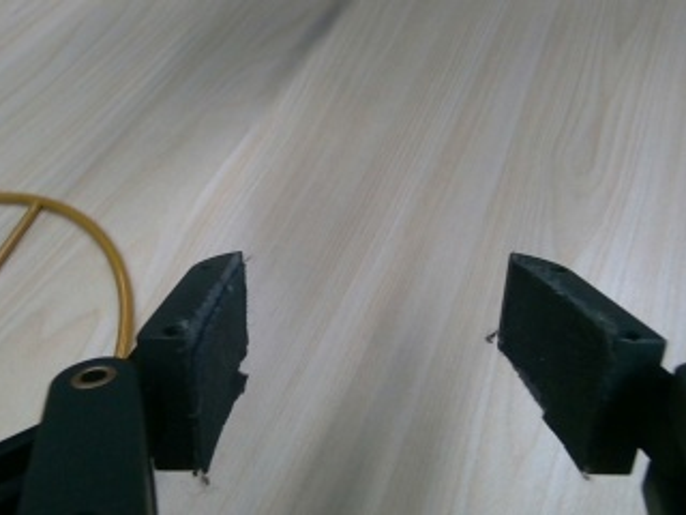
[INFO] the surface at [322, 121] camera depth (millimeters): 240
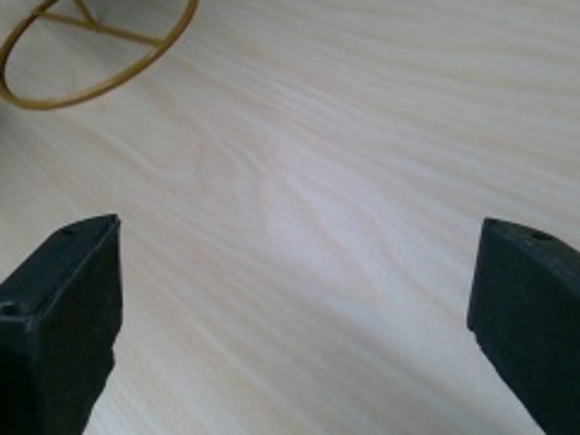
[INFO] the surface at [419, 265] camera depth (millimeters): 201
